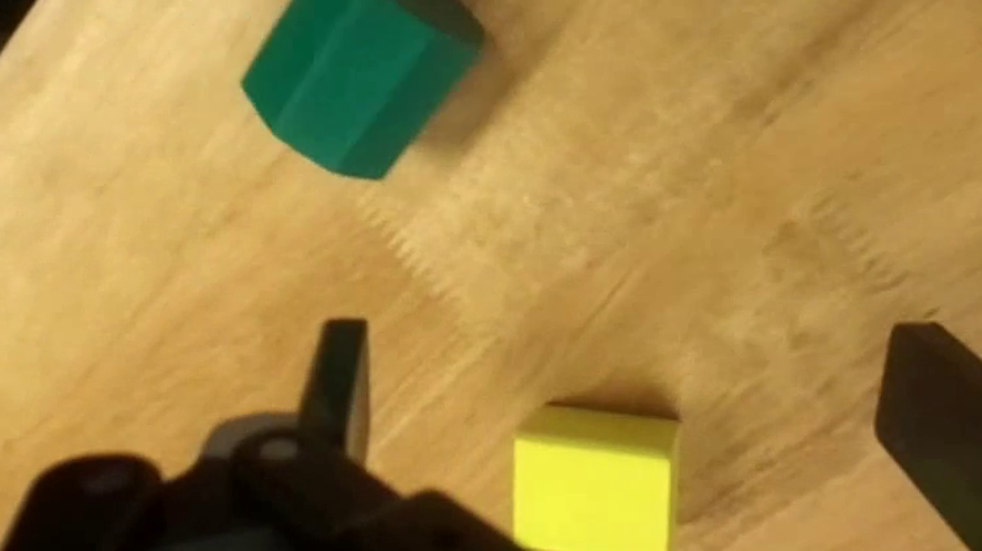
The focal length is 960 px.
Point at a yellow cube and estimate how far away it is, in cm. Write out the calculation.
Pixel: (594, 488)
Opposite edges: (514, 478), (675, 490)
Apparent span = √((675 − 514)² + (490 − 478)²) = 161 px
Real span ≈ 3.5 cm
Depth = focal length × real span / apparent span = 960 × 3.5 / 161 = 20.9 cm
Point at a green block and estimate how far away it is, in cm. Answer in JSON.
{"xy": [362, 55], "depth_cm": 18.3}
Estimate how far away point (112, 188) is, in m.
0.262
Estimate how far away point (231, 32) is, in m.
0.238
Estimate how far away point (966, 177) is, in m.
0.195
